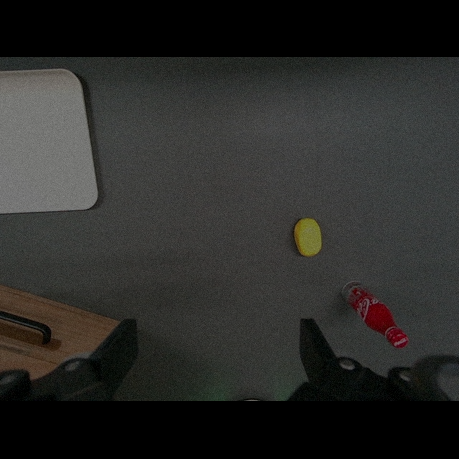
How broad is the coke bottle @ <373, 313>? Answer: 4.9 cm
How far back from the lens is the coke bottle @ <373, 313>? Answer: 49.0 cm
